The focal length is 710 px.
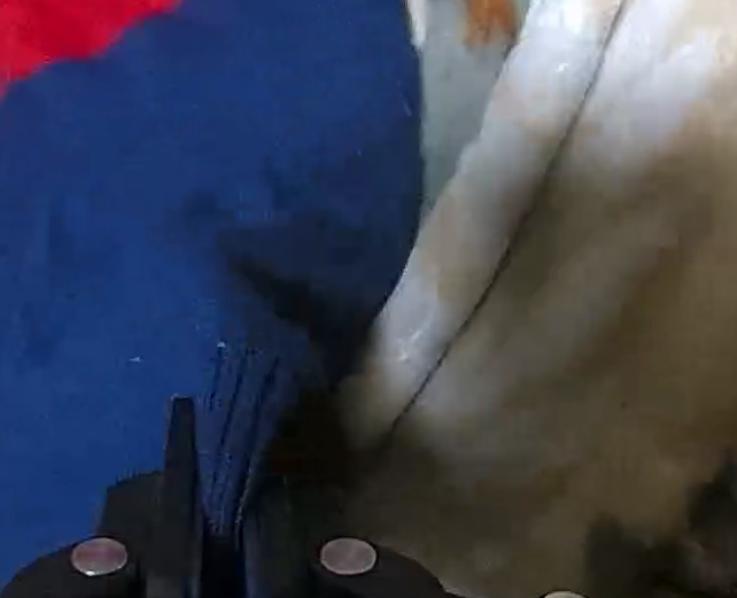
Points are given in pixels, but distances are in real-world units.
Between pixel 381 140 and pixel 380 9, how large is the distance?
0.034 m

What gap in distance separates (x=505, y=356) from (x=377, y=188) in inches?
1.86

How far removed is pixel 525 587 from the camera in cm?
12.1

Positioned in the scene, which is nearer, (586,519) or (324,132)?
(586,519)

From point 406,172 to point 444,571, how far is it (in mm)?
81

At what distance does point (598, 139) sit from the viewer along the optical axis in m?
0.120

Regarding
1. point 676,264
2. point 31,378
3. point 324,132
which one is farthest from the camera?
point 31,378

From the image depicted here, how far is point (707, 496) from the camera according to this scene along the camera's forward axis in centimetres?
10.3

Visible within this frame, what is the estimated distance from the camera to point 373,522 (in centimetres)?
14.1

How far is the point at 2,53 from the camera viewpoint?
27.7 centimetres

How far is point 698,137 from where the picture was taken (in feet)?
0.354

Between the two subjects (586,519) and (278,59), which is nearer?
(586,519)

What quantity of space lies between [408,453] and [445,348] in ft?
0.073

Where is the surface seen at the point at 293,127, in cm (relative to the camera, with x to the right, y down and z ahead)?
(-1.8, -4.1, 16.5)

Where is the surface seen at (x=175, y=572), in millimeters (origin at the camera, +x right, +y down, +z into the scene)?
(-22, 34, 80)

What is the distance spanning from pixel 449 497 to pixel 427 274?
4.4cm

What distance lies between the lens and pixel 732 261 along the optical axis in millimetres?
103

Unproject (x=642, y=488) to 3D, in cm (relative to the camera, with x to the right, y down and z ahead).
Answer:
(4.8, 3.2, 11.1)

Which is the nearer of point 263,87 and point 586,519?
point 586,519

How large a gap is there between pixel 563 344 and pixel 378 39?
0.271 ft

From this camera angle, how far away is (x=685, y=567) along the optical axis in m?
0.104

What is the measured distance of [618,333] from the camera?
0.117 meters

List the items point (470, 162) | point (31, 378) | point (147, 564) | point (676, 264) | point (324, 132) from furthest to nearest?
point (31, 378) → point (324, 132) → point (470, 162) → point (676, 264) → point (147, 564)
